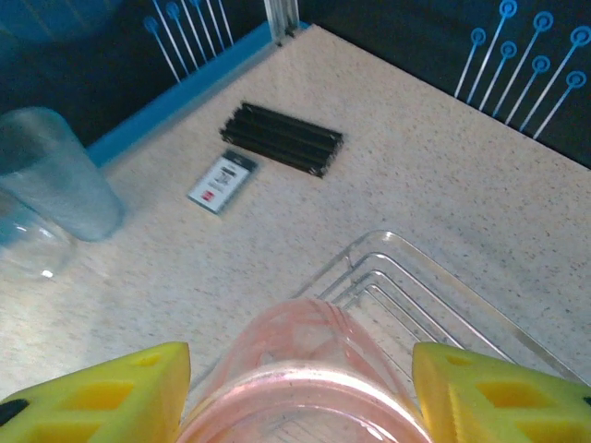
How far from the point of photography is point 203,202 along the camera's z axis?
0.429 m

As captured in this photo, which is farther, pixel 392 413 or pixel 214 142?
pixel 214 142

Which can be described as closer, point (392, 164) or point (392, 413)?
point (392, 413)

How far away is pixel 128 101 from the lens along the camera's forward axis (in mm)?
519

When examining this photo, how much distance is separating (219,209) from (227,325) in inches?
5.23

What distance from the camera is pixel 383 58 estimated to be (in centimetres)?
52.7

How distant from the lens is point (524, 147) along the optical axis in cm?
42.9

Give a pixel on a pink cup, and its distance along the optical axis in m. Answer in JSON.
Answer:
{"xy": [305, 361], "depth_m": 0.104}

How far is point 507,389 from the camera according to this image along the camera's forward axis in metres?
0.071

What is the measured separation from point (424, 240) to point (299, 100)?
260 mm

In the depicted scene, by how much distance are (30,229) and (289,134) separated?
34.6 cm

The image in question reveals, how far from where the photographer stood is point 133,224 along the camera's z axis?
0.437 meters

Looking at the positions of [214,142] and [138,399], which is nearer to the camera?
[138,399]

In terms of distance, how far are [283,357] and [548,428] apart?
0.066 meters

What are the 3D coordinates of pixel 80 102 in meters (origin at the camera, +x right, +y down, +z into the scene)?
(-0.285, -0.161, 0.472)

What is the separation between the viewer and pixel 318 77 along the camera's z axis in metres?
0.520

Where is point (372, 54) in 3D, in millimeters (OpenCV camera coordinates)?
(113, -254, 535)

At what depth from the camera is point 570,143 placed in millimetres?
406
